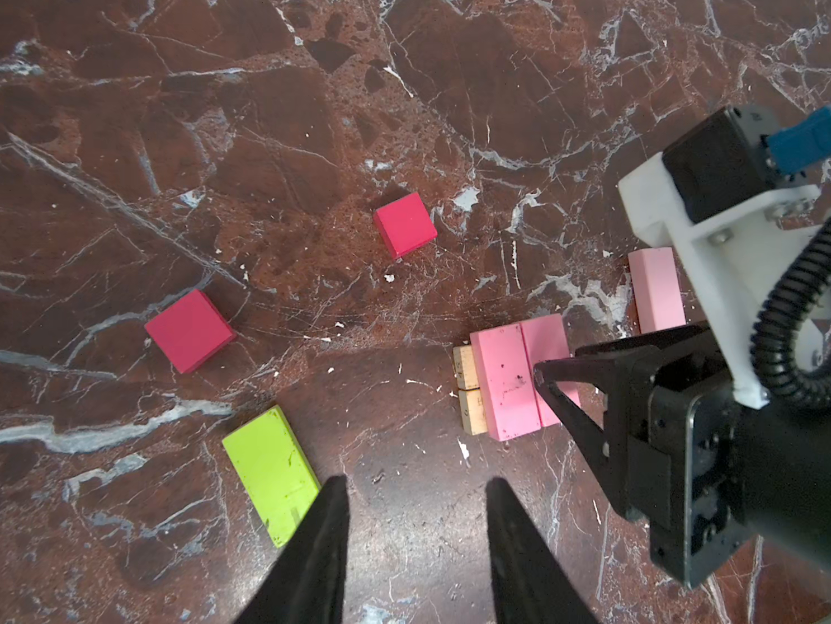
The red cube seen at (191,331), the pink bar seen at (657,294): which is nearer to the fingertips?
the red cube
Camera view: the lime-green bar seen at (262,447) left or right of the gripper?
left
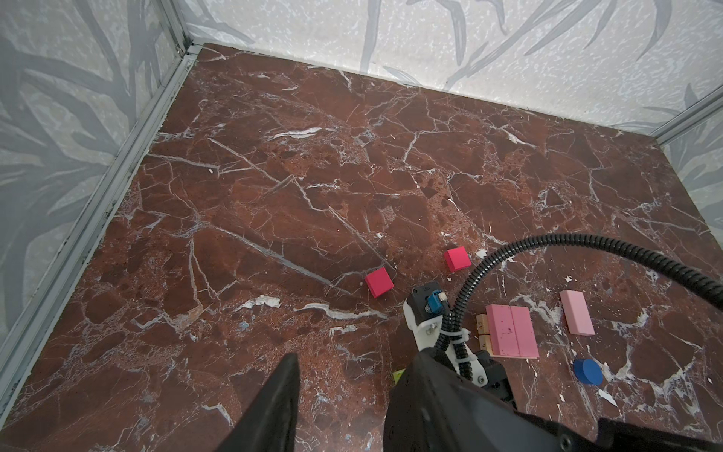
Camera view: the red cube seen at (377,280) left or right of the gripper?
right
